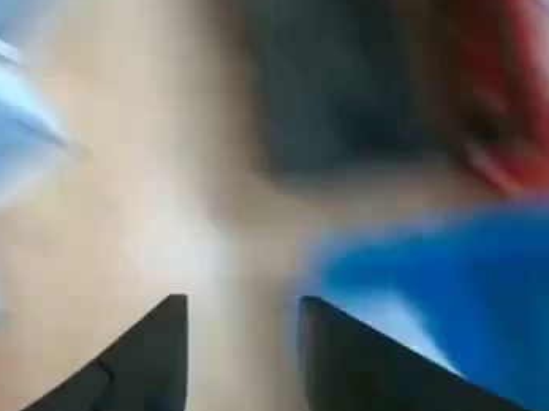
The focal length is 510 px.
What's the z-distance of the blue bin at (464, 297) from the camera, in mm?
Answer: 236 mm
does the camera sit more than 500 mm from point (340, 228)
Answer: no
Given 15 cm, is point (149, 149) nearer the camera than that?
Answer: no
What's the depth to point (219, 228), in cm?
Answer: 21.3 cm
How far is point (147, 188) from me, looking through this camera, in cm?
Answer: 20.4 cm
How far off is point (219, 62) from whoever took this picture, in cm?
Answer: 22.6 cm
